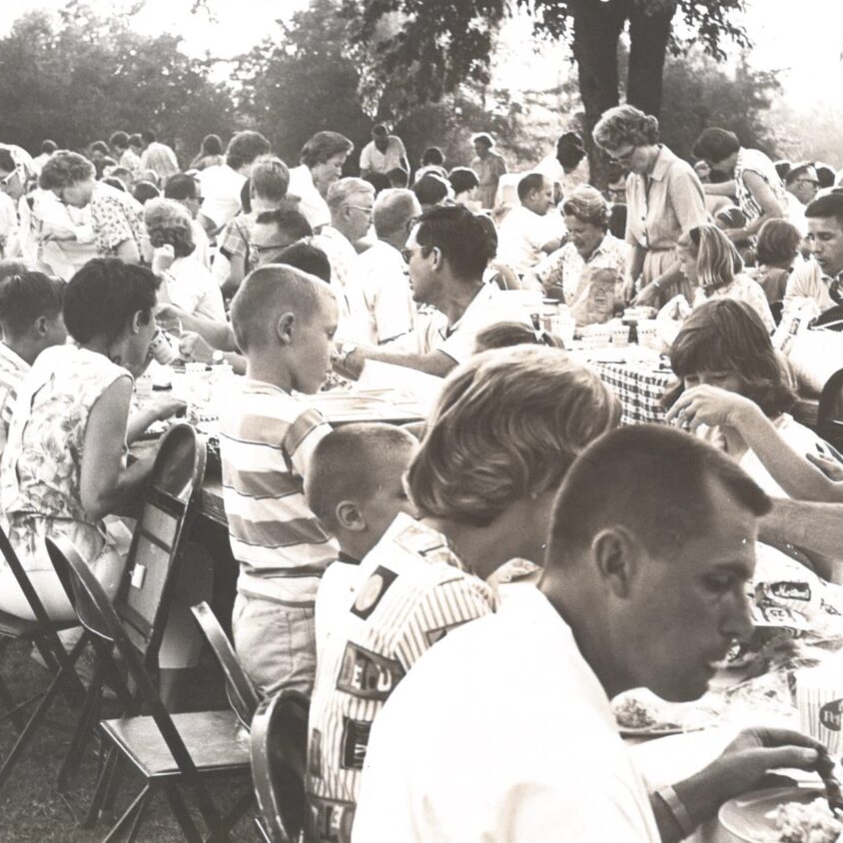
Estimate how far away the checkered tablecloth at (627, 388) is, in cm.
562.1
